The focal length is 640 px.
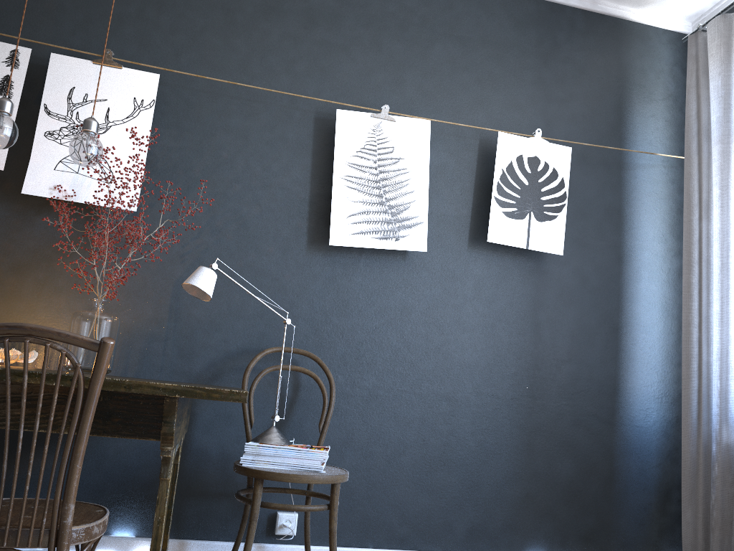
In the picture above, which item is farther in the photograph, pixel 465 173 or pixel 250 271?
pixel 465 173

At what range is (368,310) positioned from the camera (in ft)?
9.80

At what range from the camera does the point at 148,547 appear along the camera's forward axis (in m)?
2.61

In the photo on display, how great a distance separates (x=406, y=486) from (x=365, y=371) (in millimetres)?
556

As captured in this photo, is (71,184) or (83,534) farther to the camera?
(71,184)

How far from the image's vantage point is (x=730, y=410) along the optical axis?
2824 millimetres

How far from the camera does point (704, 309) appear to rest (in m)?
3.03

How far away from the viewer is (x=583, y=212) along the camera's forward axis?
3.32 meters

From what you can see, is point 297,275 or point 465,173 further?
point 465,173

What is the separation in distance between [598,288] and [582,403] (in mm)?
593

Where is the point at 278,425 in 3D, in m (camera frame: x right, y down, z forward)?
(-0.39, 0.62, 2.82)

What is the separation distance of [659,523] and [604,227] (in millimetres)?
1506

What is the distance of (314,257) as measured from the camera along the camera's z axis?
9.74 feet

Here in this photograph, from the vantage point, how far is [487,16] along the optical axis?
11.0 ft

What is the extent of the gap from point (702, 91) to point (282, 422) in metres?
2.65

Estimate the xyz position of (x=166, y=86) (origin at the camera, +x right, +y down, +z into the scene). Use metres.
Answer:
(-0.92, -0.92, 2.93)

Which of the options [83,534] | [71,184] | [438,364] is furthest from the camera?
[438,364]

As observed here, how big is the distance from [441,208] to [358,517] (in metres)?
1.51

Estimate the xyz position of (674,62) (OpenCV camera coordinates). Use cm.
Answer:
(174, -126, 359)

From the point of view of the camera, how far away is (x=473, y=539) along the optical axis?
2937mm

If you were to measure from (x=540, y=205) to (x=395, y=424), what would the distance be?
50.6 inches

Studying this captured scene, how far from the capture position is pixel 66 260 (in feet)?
8.95

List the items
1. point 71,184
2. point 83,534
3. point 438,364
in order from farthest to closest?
point 438,364, point 71,184, point 83,534
